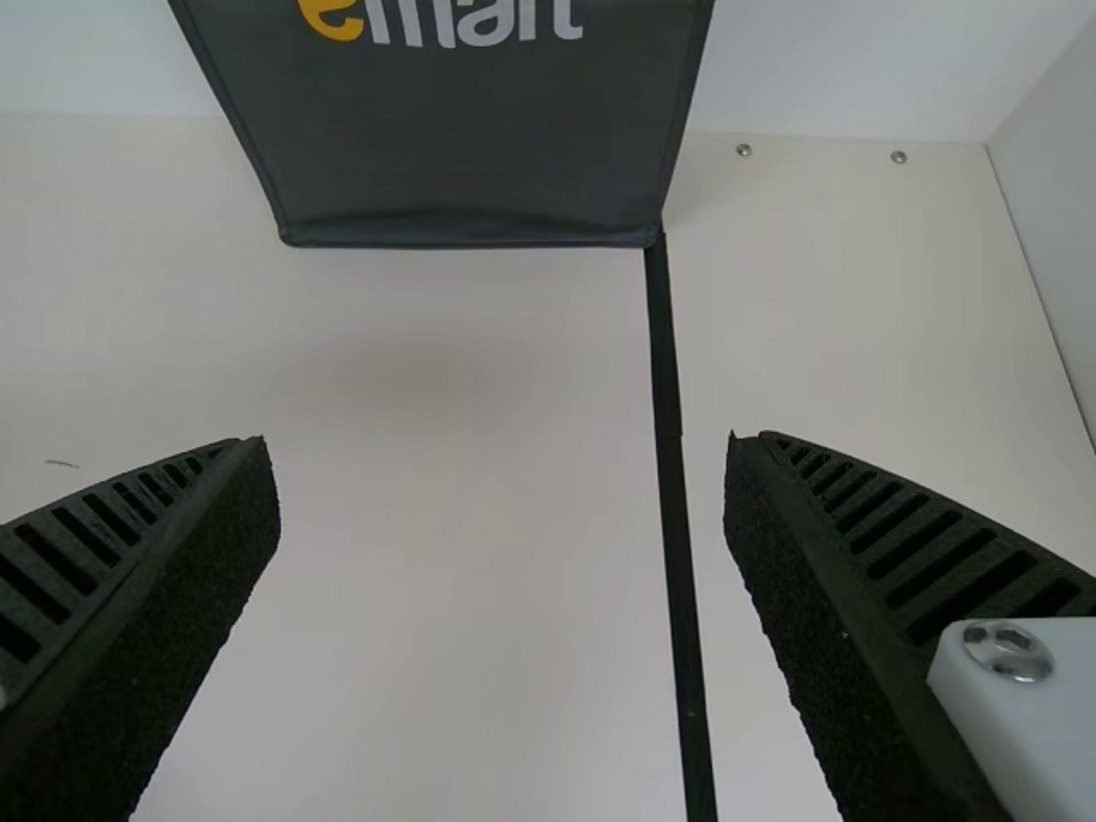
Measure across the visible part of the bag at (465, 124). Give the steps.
True span ≈ 28.9 cm
Edges: (232, 124), (684, 124)
Apparent span = 684 - 232 = 452 px
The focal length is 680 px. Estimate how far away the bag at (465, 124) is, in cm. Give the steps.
Distance = focal length × true span / apparent span = 680 × 28.9 / 452 = 43.5 cm
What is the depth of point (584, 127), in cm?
42.4
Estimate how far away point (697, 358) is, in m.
0.50
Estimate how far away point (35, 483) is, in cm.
43.8
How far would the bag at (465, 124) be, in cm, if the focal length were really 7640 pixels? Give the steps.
Distance = focal length × true span / apparent span = 7640 × 28.9 / 452 = 488.5 cm
